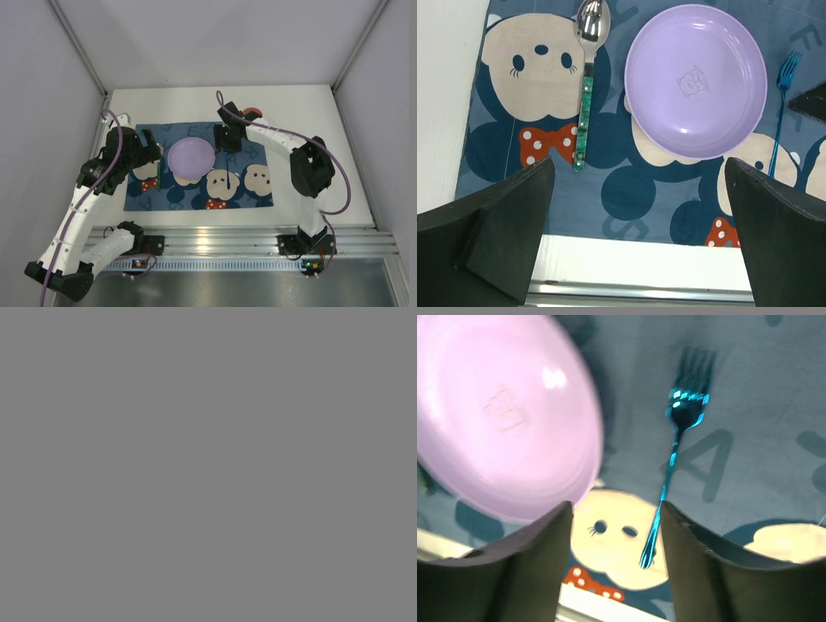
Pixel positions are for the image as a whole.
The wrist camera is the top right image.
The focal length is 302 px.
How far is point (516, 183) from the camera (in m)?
0.108
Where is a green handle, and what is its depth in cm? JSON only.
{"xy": [586, 73], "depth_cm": 36.8}
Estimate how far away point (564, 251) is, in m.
0.370
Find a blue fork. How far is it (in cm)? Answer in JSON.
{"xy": [785, 80], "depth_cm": 44.1}
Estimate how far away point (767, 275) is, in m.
0.100
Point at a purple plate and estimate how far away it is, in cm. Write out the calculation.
Position in the image: (695, 81)
Opposite edges: (696, 4), (696, 159)
Span in pixels = 159 − 4 = 155 px
Real span ≈ 19.9 cm
Distance from the camera = focal length × real span / span in pixels = 302 × 19.9 / 155 = 38.8 cm
